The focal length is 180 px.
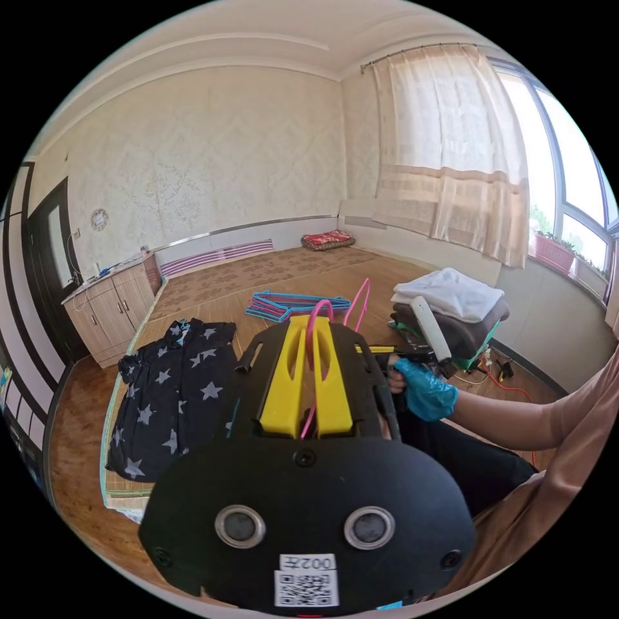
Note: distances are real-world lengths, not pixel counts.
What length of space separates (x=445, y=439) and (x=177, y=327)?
3.482ft

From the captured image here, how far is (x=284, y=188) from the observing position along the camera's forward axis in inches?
67.16

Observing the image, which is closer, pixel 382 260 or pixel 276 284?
pixel 276 284

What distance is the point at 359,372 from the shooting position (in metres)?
0.08

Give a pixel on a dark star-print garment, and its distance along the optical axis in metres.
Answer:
(174, 393), 0.427 metres

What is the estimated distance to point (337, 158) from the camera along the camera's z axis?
1.76 metres

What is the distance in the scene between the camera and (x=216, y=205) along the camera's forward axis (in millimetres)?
1465

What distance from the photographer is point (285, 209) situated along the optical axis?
182.0cm

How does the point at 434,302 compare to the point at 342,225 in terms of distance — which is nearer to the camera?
the point at 434,302

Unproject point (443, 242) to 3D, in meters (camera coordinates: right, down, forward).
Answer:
(1.059, -0.569, 1.180)

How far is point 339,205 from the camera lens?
2103 millimetres

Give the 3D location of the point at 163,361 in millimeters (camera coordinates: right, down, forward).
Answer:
(-581, 186, 553)

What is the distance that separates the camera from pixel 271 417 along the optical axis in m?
0.06

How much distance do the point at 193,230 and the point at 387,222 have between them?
1.93 m

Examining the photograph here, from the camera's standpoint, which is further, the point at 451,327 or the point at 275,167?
the point at 275,167

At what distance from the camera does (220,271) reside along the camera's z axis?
147.9 centimetres

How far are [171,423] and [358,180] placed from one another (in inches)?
101.55

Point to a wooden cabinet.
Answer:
[109, 303]

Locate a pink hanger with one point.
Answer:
[358, 303]

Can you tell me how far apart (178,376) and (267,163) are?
2030 mm
